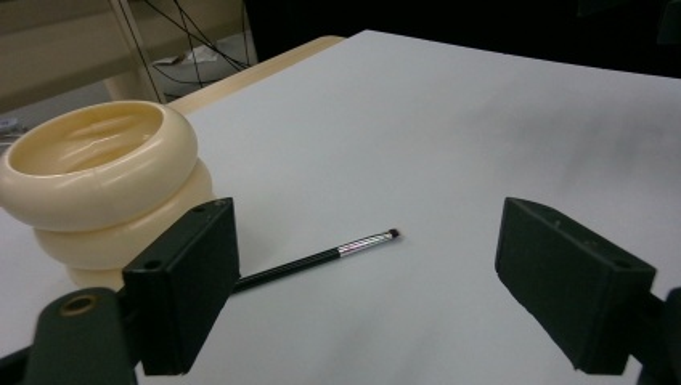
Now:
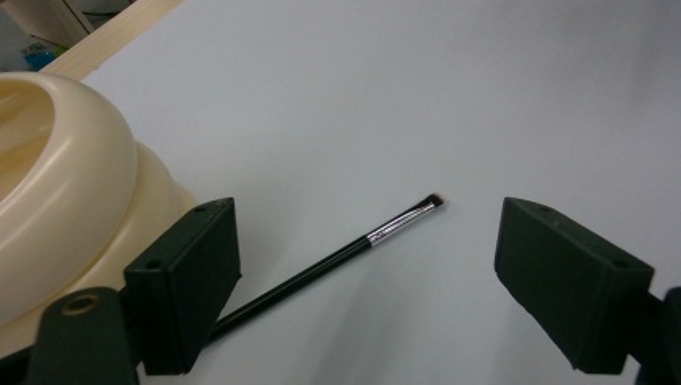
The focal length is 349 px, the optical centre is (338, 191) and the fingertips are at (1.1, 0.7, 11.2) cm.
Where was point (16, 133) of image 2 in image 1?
[127, 137]
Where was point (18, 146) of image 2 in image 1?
[125, 147]
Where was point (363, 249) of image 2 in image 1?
[334, 257]
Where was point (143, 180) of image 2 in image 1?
[195, 177]
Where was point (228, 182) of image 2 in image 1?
[247, 203]
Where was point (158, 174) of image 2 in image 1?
[203, 180]
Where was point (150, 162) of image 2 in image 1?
[201, 172]
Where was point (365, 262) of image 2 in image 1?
[335, 266]
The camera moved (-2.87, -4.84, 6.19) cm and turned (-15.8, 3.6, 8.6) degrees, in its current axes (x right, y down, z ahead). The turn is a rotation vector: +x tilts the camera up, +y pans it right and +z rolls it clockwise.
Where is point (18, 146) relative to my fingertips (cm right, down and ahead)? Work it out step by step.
Match in image 1: (125, 147)
Lens distortion: small
With the camera's turn undone = (125, 147) rotated by (15.8, -3.6, -8.6) degrees = (66, 78)
Shift in y = 78 - 146 = -68 px
Pixels from centre = 78 - 191 = -113 px
Depth = (focal length × move down - pixels from centre × move ahead) / shift = (349 × (-4.84) - (-113) × 6.19) / (-68) = (-1689.16 - (-699.47)) / (-68) = -989.69 / (-68) = 14.6 cm
Right of the camera ≈ -13.6 cm
Down from the camera ≈ -1.9 cm
From the fingertips = (right, down, depth) - fingertips = (-13.6, -1.9, 14.6) - (1.1, 0.7, 11.2) = (-14.7, -2.6, 3.4) cm
Between the fingers? no
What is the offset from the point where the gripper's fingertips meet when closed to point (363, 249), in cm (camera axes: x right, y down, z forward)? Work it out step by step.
Match in image 1: (334, 257)
Lens distortion: small
With the camera's turn undone = (334, 257) rotated by (15.8, -3.6, -8.6) degrees = (315, 162)
Shift in y = 162 - 249 = -87 px
Pixels from centre = 162 - 191 = -29 px
Depth = (focal length × move down - pixels from centre × move ahead) / shift = (349 × (-4.84) - (-29) × 6.19) / (-87) = (-1689.16 - (-179.51)) / (-87) = -1509.65 / (-87) = 17.4 cm
Right of the camera = (x - centre x) × depth / focal length = (363 - 338) × 17.4 / 349 = 1.2 cm
Down from the camera = (y - centre y) × depth / focal length = (249 - 191) × 17.4 / 349 = 2.9 cm
From the fingertips = (right, down, depth) - fingertips = (1.2, 2.9, 17.4) - (1.1, 0.7, 11.2) = (0.1, 2.2, 6.2) cm
Between the fingers? no
